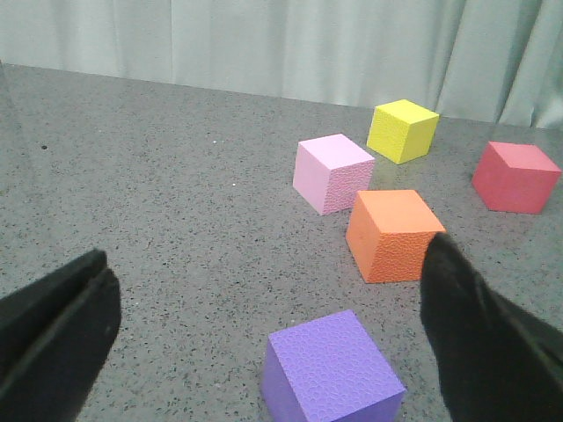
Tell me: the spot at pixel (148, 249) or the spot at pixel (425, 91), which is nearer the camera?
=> The spot at pixel (148, 249).
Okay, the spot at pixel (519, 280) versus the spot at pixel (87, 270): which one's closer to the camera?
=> The spot at pixel (87, 270).
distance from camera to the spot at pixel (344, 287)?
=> 38 centimeters.
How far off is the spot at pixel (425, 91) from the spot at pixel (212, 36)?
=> 36 centimeters.
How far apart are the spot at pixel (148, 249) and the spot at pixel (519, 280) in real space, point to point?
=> 35 centimeters.
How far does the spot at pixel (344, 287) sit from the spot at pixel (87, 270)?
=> 32 centimeters.
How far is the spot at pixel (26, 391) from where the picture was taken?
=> 7 centimeters.
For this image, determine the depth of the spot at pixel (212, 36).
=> 68 centimeters.
